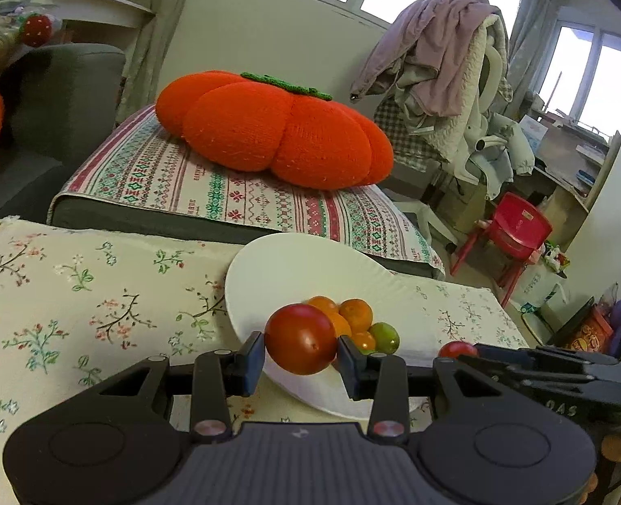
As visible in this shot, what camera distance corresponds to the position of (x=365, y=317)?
278mm

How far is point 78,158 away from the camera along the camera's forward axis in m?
0.35

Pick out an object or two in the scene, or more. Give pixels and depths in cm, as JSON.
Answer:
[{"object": "red tomato", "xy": [299, 339], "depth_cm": 13.6}]

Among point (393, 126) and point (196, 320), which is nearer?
point (196, 320)

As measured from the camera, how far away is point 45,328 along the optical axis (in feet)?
0.52

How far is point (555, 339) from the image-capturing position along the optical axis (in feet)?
4.00

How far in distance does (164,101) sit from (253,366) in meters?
0.38

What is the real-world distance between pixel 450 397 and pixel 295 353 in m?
0.08

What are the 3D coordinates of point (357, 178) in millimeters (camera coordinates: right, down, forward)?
(60, -94, 379)

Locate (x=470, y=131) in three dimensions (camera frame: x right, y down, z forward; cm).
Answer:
(66.8, -51.2, 106.7)

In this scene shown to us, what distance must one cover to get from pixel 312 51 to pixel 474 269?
5.190ft

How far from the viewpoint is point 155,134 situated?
1.280 ft

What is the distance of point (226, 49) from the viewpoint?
4.757 ft

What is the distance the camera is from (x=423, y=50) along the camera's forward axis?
0.90 m

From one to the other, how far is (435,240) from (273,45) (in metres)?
1.47

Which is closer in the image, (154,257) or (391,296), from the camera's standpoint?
(154,257)

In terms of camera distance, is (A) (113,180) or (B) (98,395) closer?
(B) (98,395)

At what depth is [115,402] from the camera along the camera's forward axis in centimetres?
5.9
